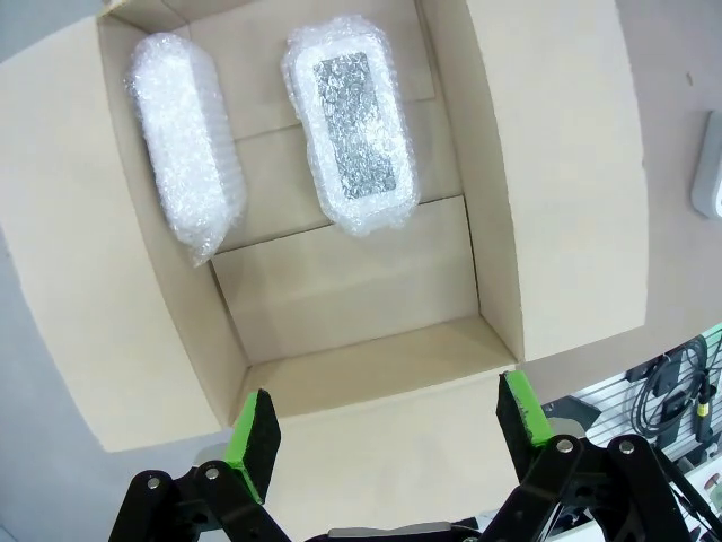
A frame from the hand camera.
What's the camera depth reading for the spot at pixel x=478, y=325? (in meters) Round it. Digits only.
=> 0.38
How far apart are the spot at pixel x=138, y=16 and the spot at pixel x=346, y=113 in real space, point to point? (in meters) Round it. Digits only.
=> 0.20
How far off is the spot at pixel x=310, y=31 from whoever took this picture? (in meters) Round it. Digits only.
=> 0.27
Looking at this photo, what's the depth of the spot at pixel x=138, y=16? (in meters) Round it. Digits only.
=> 0.25
